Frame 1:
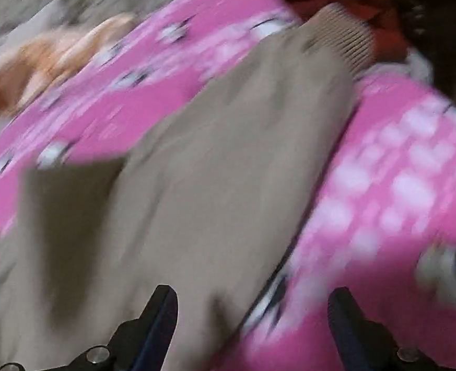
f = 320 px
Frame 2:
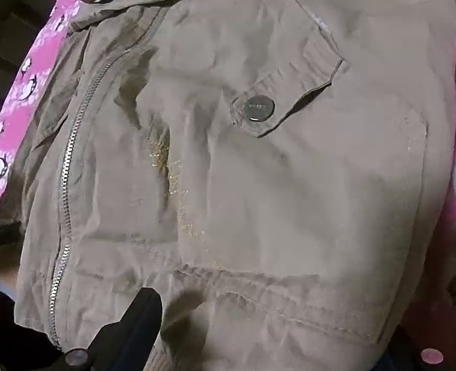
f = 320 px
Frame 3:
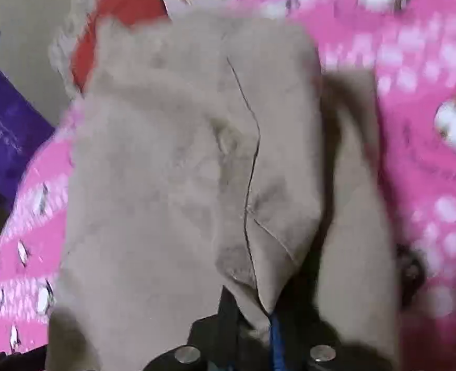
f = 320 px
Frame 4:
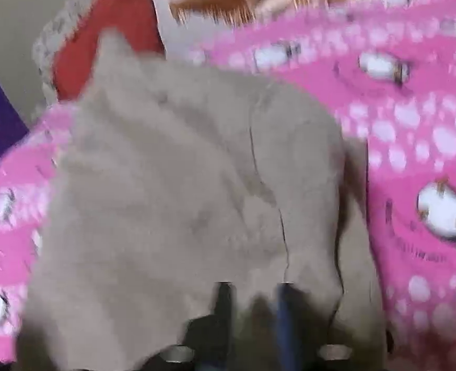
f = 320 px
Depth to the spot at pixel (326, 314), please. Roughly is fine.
~12 centimeters

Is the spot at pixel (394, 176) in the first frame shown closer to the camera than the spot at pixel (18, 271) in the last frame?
yes

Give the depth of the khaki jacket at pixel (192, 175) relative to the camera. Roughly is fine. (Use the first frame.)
~20 centimeters

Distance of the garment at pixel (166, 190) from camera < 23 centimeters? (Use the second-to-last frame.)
yes

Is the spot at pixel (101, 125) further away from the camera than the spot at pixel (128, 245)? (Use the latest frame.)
yes

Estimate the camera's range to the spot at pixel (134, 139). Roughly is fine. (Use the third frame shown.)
~19 centimeters

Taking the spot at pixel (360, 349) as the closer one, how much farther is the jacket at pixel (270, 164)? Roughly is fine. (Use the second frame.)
~7 centimeters

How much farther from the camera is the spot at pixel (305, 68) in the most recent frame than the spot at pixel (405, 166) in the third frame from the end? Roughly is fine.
17 centimeters

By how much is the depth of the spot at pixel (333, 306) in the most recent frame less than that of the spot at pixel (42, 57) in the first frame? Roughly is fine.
40 centimeters

